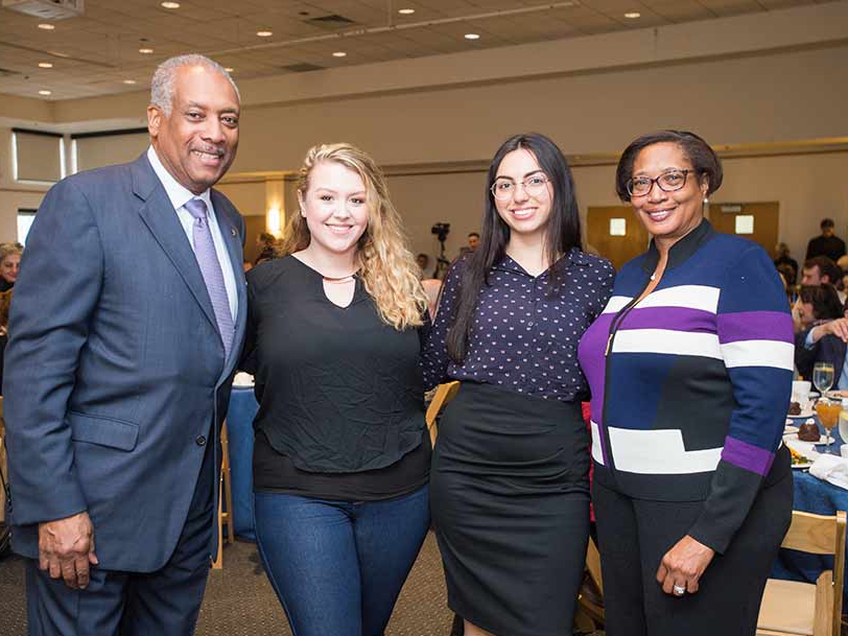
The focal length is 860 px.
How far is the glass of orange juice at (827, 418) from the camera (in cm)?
368.6
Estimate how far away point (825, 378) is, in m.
4.062
